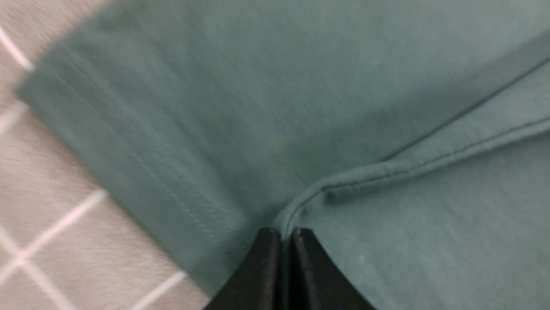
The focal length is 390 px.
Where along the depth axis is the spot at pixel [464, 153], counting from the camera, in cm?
It's 13.1 centimetres away.
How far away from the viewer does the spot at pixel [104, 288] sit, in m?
The camera is 0.146 metres from the spot at pixel [104, 288].
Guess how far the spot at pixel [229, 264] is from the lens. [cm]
Roughly 13.9 centimetres from the viewpoint.
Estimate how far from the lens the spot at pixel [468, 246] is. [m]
Approximately 0.135 metres.
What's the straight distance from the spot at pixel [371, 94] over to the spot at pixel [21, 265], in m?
The distance is about 0.144 metres.
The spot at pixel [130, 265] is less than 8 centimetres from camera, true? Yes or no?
no
